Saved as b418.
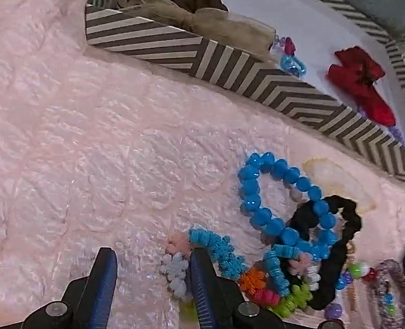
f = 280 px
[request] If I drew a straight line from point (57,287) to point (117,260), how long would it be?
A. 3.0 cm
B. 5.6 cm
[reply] A.
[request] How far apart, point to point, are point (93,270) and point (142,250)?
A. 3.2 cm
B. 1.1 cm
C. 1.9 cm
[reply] A.
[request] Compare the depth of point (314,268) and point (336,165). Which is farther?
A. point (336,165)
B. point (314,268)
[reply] A.
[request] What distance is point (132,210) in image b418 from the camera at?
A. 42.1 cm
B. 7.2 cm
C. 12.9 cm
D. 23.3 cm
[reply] C.
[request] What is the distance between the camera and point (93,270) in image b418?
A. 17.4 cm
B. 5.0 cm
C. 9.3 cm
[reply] C.
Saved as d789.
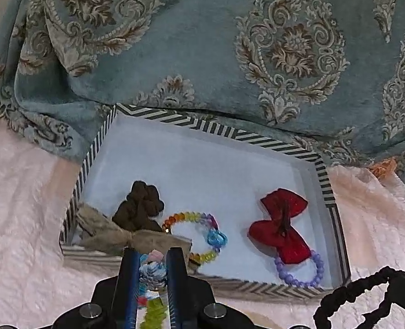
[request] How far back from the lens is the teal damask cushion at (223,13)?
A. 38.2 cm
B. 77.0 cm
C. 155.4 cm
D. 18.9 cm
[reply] A.
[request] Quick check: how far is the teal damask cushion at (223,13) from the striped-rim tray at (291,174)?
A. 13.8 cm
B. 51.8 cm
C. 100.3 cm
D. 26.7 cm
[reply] D.
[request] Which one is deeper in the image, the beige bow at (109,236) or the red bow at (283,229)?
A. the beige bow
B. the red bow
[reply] B.
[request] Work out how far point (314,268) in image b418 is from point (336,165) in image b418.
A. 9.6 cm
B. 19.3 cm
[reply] A.
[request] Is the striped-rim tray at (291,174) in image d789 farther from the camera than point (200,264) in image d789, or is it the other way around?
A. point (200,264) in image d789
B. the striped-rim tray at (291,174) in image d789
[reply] B.
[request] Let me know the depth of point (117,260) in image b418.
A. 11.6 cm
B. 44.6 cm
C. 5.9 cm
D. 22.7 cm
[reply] A.
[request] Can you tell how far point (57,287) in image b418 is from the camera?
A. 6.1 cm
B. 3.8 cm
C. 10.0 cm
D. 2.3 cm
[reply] C.
